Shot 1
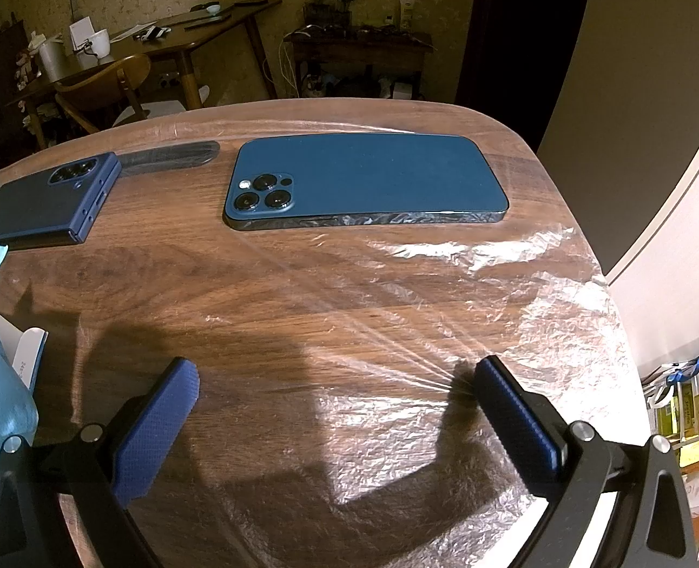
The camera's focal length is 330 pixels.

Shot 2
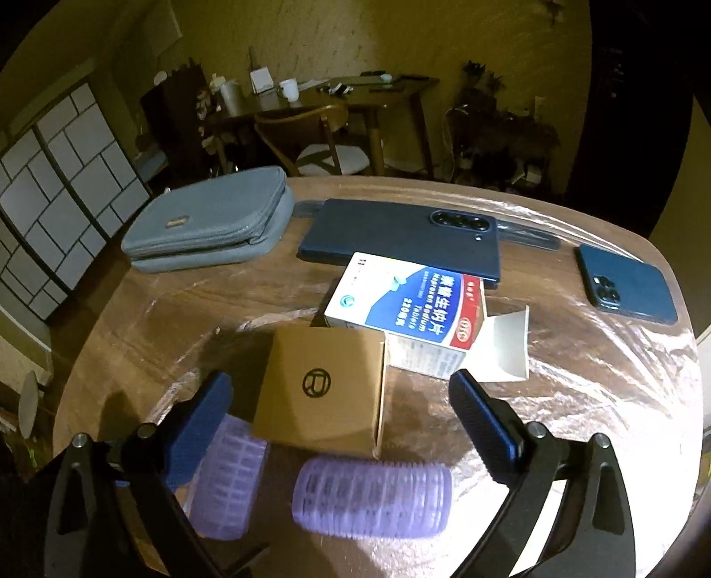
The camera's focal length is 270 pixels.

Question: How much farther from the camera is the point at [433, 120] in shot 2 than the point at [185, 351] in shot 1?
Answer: 123.6 centimeters

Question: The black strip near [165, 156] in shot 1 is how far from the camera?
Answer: 19.4 centimeters

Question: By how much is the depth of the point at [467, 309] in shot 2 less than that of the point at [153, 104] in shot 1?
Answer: 98.0 centimeters

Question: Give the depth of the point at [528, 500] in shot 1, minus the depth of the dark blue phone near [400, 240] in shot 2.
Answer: -9.4 centimeters

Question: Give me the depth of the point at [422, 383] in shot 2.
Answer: 13.9 centimeters

